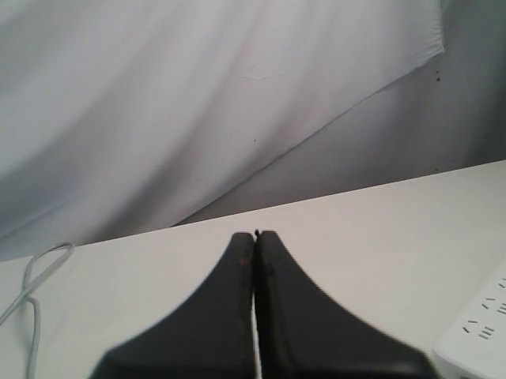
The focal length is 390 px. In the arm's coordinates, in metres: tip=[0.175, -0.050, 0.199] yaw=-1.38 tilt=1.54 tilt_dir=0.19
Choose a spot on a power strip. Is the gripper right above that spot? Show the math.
Power strip: pixel (478, 340)
Going straight down, the gripper lands: below the image
Gap right in the image ≈ 0.175 m
Gap up in the image ≈ 0.163 m
Image right, in the arm's axes = (cos(yaw), sin(yaw)) = (cos(-1.38), sin(-1.38)) = (0.190, -0.982)
Image up, in the arm's axes = (-sin(yaw), cos(yaw)) = (0.982, 0.190)
Move = gap right × image right + gap up × image up = 0.175 × (0.190, -0.982) + 0.163 × (0.982, 0.190) = (0.193, -0.141) m
Target = tip + move = (0.175, -0.050) + (0.193, -0.141) = (0.368, -0.191) m
Distance to move = √(0.193² + (-0.141)²) = 0.239 m
Lined up (within 0.02 m)? 0.239 ≥ 0.02, so no
